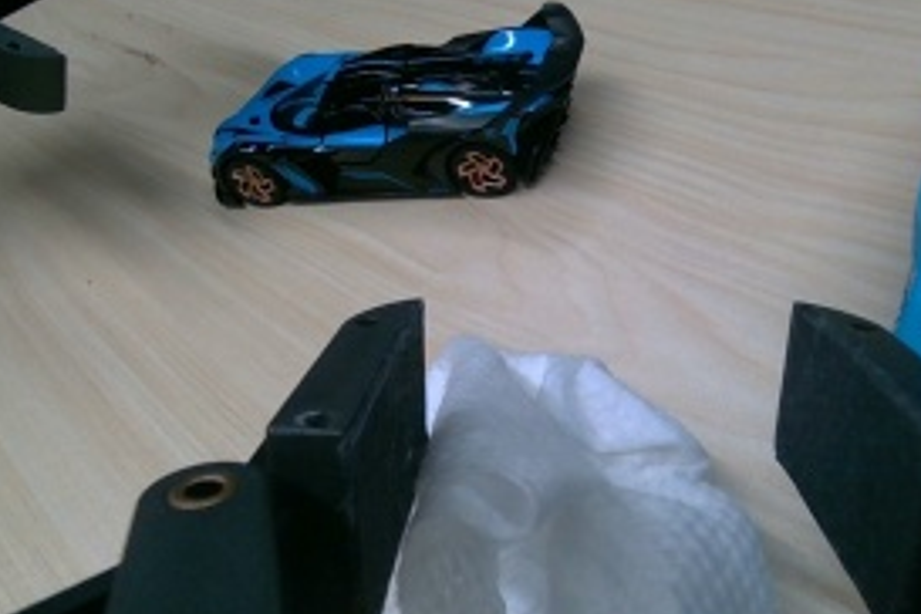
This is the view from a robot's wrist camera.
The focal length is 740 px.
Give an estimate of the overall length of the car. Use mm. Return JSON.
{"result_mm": 133}

